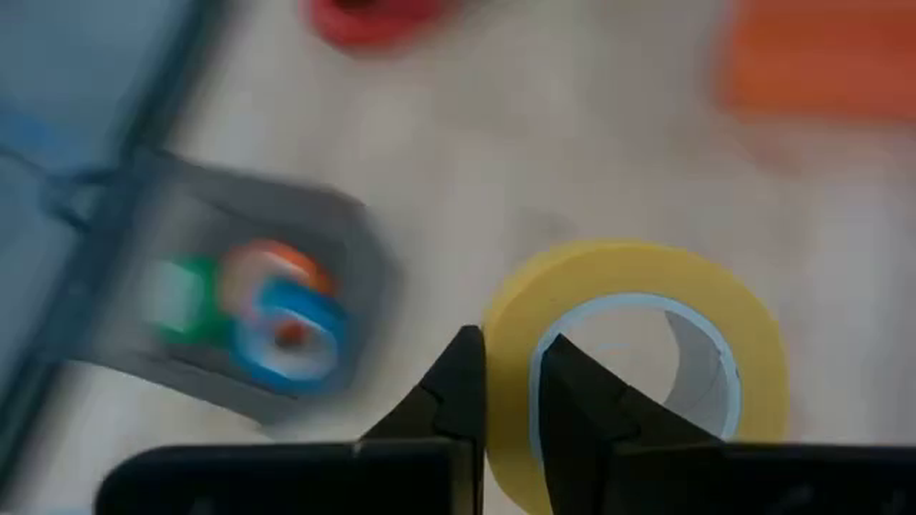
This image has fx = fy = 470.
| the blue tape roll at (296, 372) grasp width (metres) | 0.064 |
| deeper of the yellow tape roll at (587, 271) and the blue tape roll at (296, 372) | blue tape roll |
